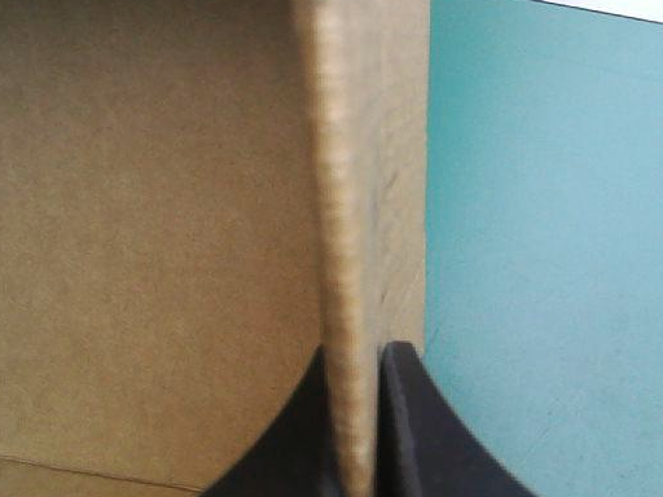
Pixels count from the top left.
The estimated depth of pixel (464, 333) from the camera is 40.4cm.
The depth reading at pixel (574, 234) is 41.6cm.
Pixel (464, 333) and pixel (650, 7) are 29.3cm apart.
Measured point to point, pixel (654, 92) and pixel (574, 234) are 12.7cm apart.
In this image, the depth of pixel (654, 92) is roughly 44.5cm.
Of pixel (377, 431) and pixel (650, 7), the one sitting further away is pixel (650, 7).
